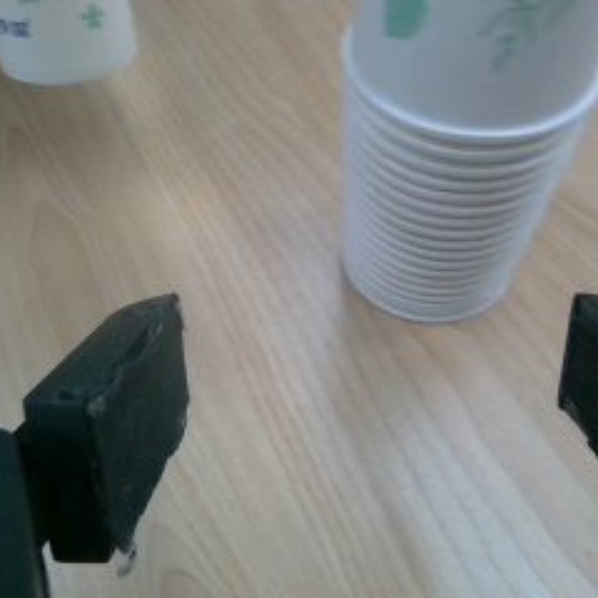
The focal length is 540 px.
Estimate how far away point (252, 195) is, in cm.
25.0
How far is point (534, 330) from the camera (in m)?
0.21
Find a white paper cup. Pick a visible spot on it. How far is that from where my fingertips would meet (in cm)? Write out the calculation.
Where the fingertips would meet: at (373, 330), depth ≈ 11.2 cm
White paper cup: at (479, 63), depth ≈ 12.2 cm
Forward = object depth - fingertip depth = 12.2 - 11.2 = 1.0 cm
Right of the fingertips ≈ 2.5 cm
Down from the fingertips ≈ -6.0 cm
Straight-line distance = √(forward² + right² + down²) = √(1.0² + 2.5² + (-6.0)²) = 6.6 cm
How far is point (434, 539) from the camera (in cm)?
17.2
